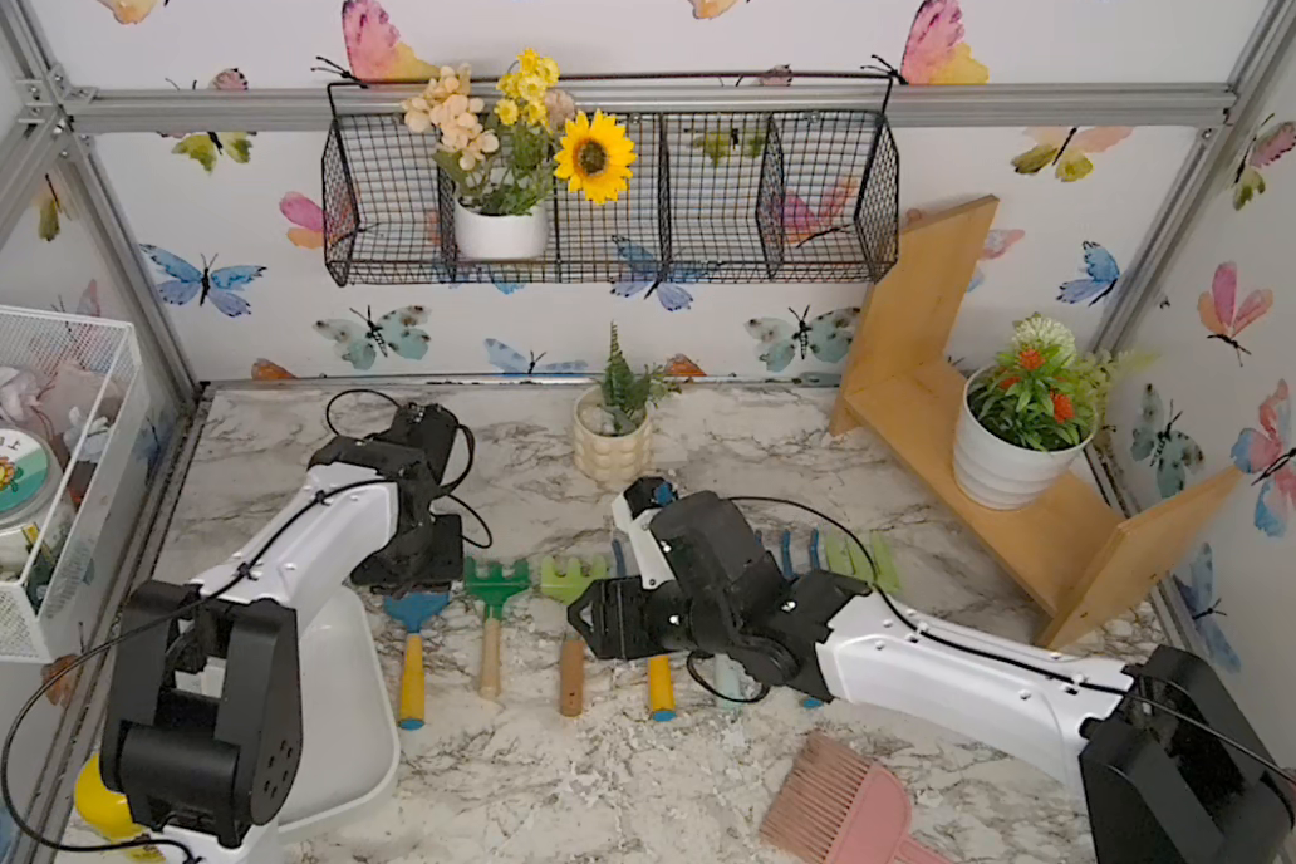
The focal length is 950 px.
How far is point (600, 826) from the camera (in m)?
0.878
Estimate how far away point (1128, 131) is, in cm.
99.7
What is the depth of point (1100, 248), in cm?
111.2
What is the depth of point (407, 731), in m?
0.936
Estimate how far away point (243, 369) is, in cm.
125.1
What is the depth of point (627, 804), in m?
0.890
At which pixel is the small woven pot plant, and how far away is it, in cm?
(612, 423), 112.7 cm
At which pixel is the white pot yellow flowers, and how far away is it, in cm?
(501, 155), 88.5 cm
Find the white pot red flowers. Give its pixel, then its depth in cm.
(1030, 411), 89.8 cm
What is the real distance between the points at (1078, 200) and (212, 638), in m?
0.985
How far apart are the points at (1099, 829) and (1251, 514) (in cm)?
64.8
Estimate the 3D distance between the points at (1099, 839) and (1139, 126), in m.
0.818
